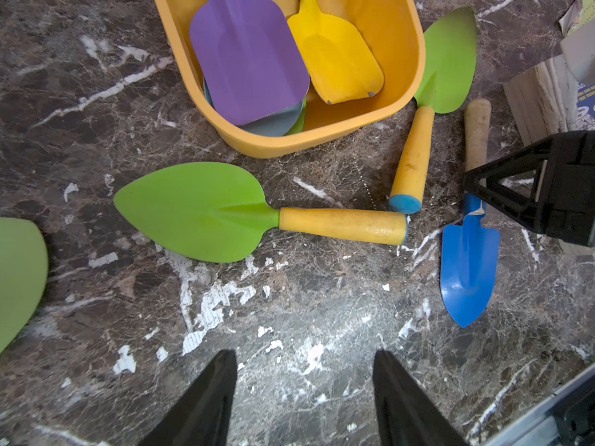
camera to the spot at 30,369 distance pls
(A) 172 mm
(B) 108 mm
Answer: (A) 172 mm
Would you say the spot at 295,202 lies more than 500 mm from where the camera is?
(A) Yes
(B) No
Answer: (B) No
How far away does the spot at 424,127 sit from the point where this was shot?
(A) 147 mm
(B) 96 mm
(C) 225 mm
(D) 62 mm
Answer: (C) 225 mm
Is the spot at 400,257 in excess of 130 mm from the lens?
(A) No
(B) Yes
Answer: (B) Yes
More than 310 mm between the camera and the spot at 369,172?
(A) Yes
(B) No
Answer: (B) No
Say the depth of the spot at 273,183.
(A) 213 mm
(B) 98 mm
Answer: (A) 213 mm
